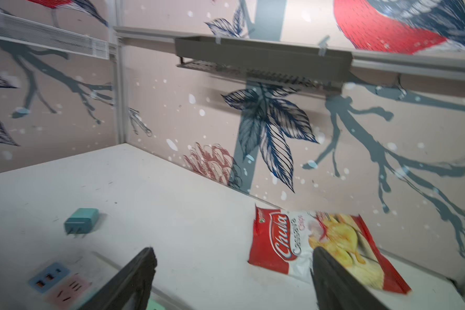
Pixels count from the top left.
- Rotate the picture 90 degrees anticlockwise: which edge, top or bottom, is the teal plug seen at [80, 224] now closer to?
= bottom
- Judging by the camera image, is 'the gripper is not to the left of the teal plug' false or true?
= true
